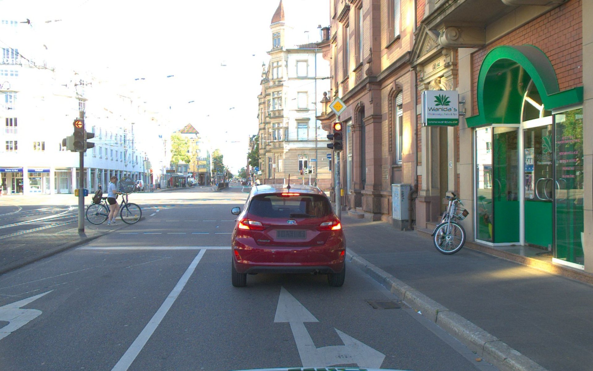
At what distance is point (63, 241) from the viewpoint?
11811 millimetres

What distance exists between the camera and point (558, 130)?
7658 millimetres

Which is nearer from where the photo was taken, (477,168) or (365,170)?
(477,168)

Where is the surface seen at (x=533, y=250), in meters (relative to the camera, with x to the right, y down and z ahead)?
(4.16, 1.16, 8.93)

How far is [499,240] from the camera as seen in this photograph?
9576mm

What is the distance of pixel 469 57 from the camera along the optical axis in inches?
413

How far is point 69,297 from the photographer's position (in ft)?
21.9

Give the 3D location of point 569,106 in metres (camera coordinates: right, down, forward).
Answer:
(3.98, -1.07, 7.42)

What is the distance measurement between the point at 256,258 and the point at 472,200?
552 cm

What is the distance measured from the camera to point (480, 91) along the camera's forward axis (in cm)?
955

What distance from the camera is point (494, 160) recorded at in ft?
32.2

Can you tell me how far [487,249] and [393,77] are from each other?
25.7 ft

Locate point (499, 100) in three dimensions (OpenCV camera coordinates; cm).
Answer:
(378, -149, 952)

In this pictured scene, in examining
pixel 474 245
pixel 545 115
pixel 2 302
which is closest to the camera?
pixel 2 302

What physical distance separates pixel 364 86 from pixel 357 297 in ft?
40.8

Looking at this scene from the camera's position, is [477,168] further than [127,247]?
No

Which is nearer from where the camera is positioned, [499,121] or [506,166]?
[499,121]

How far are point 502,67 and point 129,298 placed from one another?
723 cm

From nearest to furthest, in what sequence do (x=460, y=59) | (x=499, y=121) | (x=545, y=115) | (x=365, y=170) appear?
(x=545, y=115) → (x=499, y=121) → (x=460, y=59) → (x=365, y=170)

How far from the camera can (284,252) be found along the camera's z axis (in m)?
6.82

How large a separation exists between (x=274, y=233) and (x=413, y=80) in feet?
29.7

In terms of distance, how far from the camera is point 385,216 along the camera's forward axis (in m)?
17.1

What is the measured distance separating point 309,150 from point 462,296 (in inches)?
2341
